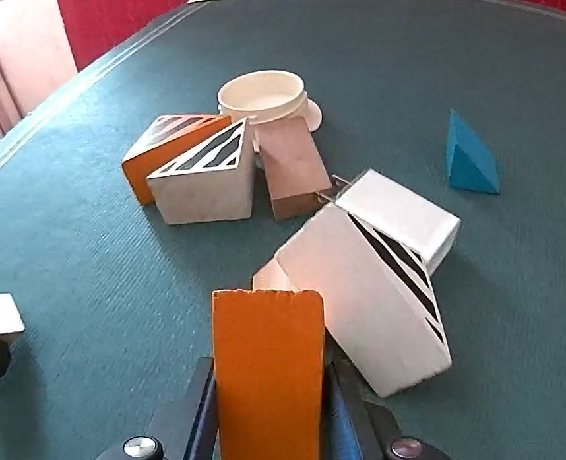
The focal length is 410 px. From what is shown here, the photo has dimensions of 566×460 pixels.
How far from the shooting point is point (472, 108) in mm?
233

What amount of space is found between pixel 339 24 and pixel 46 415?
384 mm

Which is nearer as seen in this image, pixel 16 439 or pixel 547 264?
pixel 16 439

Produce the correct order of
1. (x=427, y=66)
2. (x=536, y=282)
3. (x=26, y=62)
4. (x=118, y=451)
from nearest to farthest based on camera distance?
(x=118, y=451) → (x=536, y=282) → (x=427, y=66) → (x=26, y=62)

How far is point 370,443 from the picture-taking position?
0.250 feet

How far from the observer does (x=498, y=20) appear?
354 mm

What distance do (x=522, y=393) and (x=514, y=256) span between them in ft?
0.202

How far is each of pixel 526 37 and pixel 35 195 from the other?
44.6cm

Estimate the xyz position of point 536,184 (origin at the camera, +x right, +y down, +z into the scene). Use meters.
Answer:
(0.132, -0.026, 0.182)

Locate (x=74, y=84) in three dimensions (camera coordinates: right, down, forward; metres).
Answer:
(-0.207, -0.150, 0.353)

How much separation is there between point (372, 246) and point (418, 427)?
0.061 m

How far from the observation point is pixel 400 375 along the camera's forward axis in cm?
11.5

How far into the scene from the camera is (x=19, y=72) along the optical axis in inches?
57.76

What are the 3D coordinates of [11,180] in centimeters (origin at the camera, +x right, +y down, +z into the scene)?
(-19.7, -4.1, 24.9)

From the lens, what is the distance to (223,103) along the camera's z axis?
0.716 ft

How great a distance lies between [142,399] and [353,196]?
10.9 cm

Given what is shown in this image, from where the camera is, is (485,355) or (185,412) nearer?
(185,412)

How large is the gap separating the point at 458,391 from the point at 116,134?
0.254 metres

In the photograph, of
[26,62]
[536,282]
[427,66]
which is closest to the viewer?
[536,282]

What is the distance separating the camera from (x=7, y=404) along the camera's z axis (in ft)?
0.431

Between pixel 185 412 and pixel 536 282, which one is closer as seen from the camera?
pixel 185 412

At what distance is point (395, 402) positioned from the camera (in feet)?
0.397

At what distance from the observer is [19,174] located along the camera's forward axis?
0.252 metres
